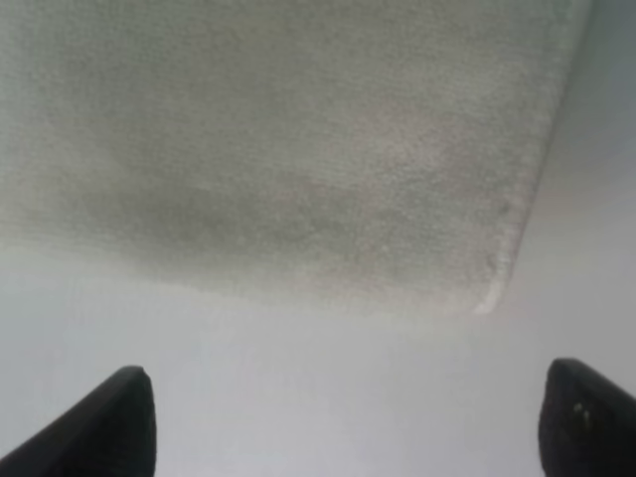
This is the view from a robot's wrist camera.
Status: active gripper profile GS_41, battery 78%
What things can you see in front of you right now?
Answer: A grey cloth, a pale surface, two dark gripper fingers
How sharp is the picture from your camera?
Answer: The picture is soft and somewhat blurry.
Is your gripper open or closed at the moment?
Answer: Open
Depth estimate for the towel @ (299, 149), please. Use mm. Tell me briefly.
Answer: Depth: 143 mm.
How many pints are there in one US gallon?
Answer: 8 pints
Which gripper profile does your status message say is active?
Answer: GS_41
